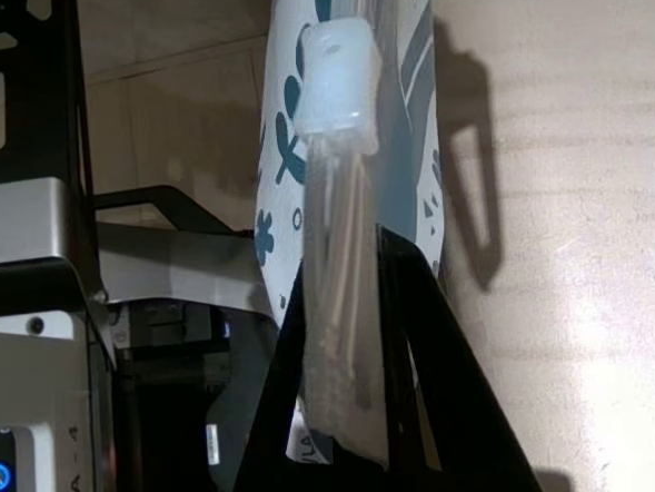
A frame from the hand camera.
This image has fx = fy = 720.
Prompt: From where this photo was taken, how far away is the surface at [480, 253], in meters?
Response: 0.246 m

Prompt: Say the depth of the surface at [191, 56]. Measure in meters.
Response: 1.145 m

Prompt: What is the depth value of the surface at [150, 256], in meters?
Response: 0.814 m

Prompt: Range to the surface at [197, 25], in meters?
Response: 1.154 m

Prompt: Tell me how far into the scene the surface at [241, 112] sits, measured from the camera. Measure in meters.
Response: 1.104 m

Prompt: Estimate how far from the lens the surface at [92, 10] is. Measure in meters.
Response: 1.201 m

